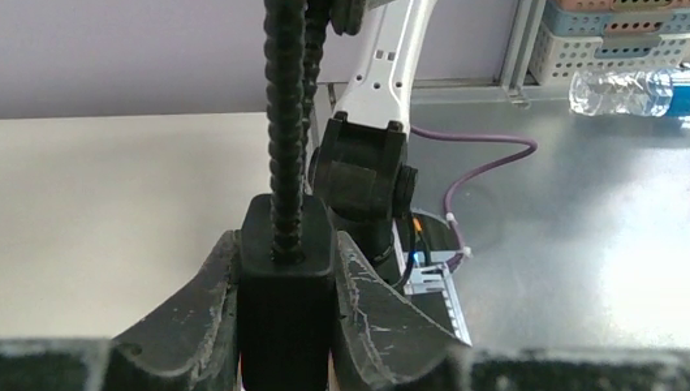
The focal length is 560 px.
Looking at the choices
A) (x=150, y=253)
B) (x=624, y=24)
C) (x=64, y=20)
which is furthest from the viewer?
(x=624, y=24)

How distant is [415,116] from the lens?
755 millimetres

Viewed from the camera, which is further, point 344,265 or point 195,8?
point 195,8

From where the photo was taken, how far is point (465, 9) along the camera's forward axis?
29.54 inches

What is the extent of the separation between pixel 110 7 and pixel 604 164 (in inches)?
25.33

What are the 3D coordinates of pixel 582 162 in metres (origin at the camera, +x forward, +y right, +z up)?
(0.700, 0.286, 0.041)

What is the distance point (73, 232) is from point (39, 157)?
0.152 meters

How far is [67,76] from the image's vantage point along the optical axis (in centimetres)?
73.4

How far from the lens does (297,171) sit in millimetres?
97

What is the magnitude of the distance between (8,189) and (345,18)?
2.107ft

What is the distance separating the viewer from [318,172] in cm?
45.9

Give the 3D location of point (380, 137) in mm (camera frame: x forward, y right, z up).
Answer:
(457, 28, 47)

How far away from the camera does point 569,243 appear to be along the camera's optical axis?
1.959ft

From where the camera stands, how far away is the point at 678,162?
0.707 m

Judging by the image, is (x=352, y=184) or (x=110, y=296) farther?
(x=110, y=296)

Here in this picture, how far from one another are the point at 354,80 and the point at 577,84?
410 millimetres

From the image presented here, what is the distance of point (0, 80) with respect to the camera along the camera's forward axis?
2.374 feet

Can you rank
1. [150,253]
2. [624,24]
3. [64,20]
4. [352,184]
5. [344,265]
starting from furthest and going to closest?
[624,24]
[64,20]
[150,253]
[352,184]
[344,265]

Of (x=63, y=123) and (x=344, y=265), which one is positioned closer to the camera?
(x=344, y=265)

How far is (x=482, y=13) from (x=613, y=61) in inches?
7.51

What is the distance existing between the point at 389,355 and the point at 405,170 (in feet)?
1.288

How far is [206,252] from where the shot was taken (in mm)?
564

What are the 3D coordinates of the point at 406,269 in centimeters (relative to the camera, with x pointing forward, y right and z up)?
(54.3, 5.8, -7.0)
